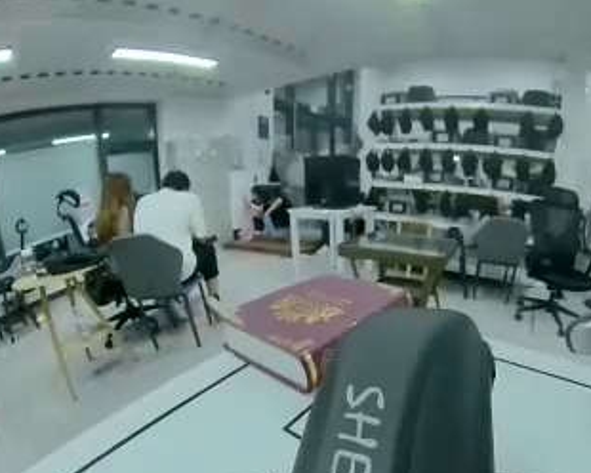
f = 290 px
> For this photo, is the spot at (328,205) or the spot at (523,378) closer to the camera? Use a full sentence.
Between the spot at (328,205) and the spot at (523,378), the one closer to the camera is the spot at (523,378).
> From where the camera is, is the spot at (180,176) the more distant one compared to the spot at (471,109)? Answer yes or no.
No.
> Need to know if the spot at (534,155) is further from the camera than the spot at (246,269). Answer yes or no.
No.
